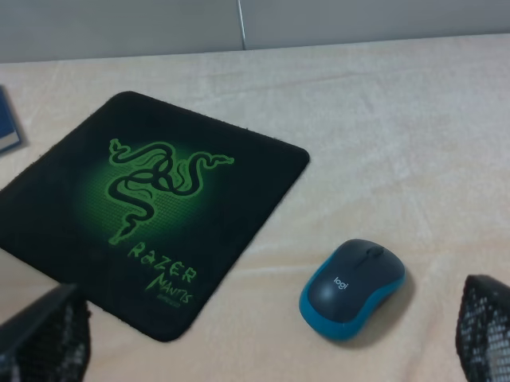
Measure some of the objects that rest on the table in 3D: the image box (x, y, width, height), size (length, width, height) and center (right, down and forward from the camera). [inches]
blue black computer mouse: [300, 240, 106, 100]; [3.4, 2.1, 1.5]; [3.1, 3.1, 15.2] in

